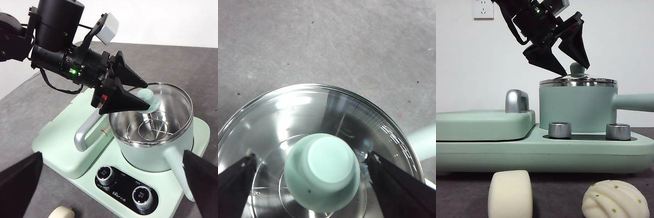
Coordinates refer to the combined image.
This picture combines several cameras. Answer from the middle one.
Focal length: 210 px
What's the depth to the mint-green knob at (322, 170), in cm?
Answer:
11.2 centimetres
